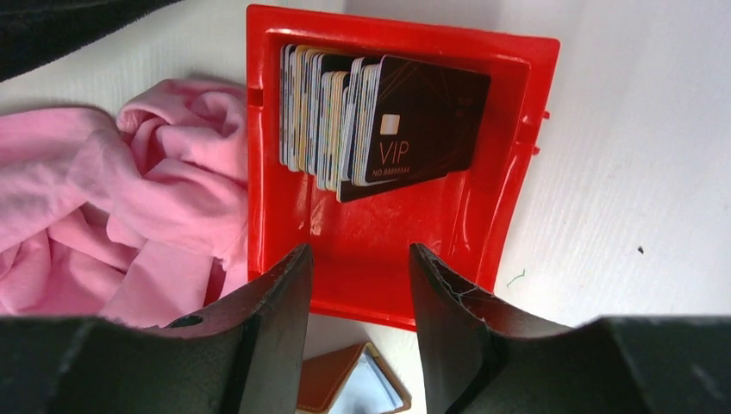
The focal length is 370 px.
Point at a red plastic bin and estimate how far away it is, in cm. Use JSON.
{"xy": [447, 213], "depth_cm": 24.5}
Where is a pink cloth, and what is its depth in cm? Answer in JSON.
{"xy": [122, 193], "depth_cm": 19.1}
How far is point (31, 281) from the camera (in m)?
0.258
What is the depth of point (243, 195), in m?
0.200
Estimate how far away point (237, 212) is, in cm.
19.9
